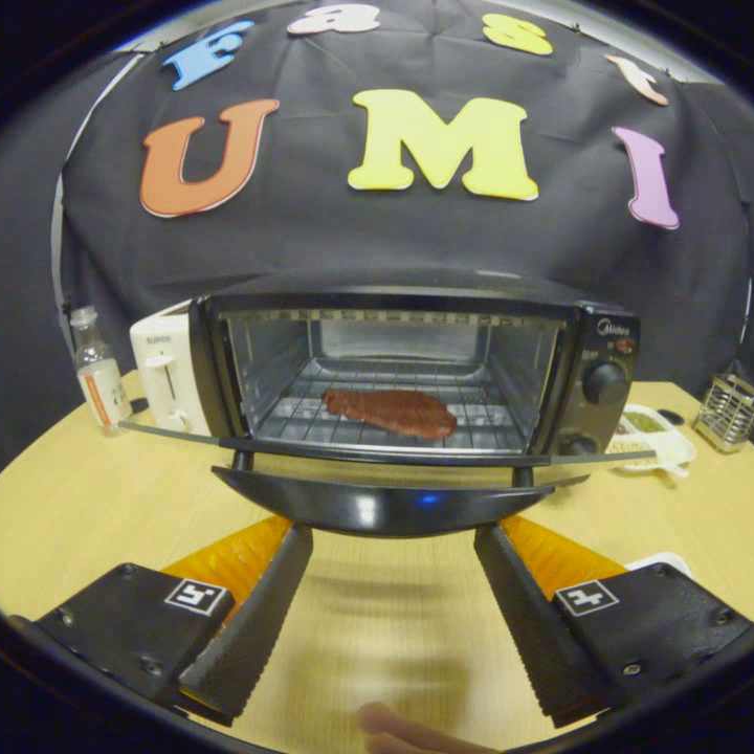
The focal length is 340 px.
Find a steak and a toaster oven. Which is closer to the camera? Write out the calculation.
Steak: at (390, 413), depth ≈ 30.4 cm
Toaster oven: at (412, 367), depth ≈ 45.4 cm
Compare the depths: 30.4 < 45.4
Closer to the camera: steak
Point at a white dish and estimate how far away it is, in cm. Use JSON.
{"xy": [658, 441], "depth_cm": 33.3}
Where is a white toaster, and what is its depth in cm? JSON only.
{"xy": [169, 378], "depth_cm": 30.2}
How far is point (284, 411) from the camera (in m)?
0.332
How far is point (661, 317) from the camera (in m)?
0.589
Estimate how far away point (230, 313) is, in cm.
22.2
